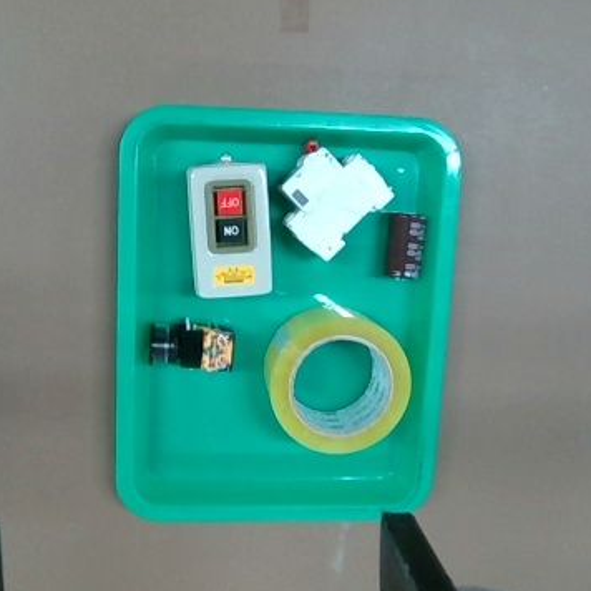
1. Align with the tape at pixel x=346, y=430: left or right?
Right, as far as I can tell.
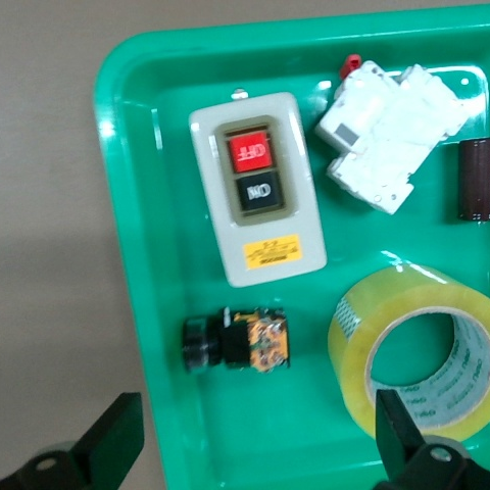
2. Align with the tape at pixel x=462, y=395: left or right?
Right, as far as I can tell.
